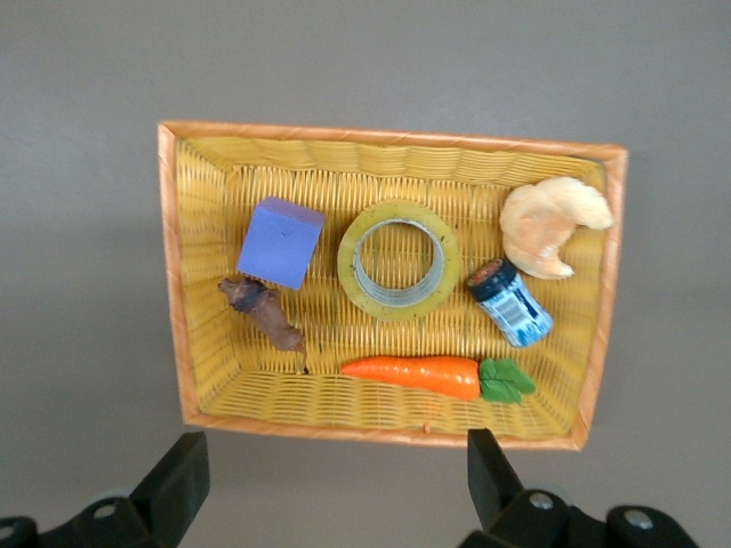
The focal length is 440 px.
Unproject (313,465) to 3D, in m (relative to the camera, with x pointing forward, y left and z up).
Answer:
(0.506, 0.063, -0.218)

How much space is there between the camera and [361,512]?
1.696 ft

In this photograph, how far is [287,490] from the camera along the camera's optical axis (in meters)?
0.514

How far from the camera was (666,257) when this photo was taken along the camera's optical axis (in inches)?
17.36

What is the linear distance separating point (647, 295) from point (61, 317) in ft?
2.042

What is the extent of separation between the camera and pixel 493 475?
11.7cm

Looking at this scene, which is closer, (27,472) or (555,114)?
(555,114)

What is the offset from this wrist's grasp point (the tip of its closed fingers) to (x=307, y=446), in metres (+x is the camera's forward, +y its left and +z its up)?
(0.337, 0.058, -0.135)

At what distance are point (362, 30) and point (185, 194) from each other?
22.1 cm

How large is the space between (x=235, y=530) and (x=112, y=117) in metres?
0.483

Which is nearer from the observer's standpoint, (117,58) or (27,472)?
(117,58)

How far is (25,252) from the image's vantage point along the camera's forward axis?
1.520 ft

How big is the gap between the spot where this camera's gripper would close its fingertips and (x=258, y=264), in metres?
0.251

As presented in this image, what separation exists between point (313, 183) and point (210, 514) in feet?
1.347

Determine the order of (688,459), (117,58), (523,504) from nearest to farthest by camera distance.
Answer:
(523,504) < (117,58) < (688,459)

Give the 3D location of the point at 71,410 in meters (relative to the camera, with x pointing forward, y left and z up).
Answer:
(0.502, 0.340, -0.154)

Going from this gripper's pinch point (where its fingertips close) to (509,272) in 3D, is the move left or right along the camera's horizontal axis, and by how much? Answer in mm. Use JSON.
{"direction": "right", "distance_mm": 143}

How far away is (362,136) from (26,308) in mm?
414

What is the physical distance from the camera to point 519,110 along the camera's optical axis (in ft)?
1.366

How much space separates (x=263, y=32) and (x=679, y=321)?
0.504 meters

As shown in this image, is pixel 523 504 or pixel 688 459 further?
pixel 688 459

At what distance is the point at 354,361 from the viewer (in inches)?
18.26

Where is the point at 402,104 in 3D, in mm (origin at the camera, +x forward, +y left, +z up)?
(419, -33, 163)

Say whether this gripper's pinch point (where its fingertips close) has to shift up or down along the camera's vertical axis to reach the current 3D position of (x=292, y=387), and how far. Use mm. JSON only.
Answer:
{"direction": "down", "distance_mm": 57}

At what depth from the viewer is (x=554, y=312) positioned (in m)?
0.441

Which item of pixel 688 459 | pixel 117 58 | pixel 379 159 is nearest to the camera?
pixel 379 159

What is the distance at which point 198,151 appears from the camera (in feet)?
1.266
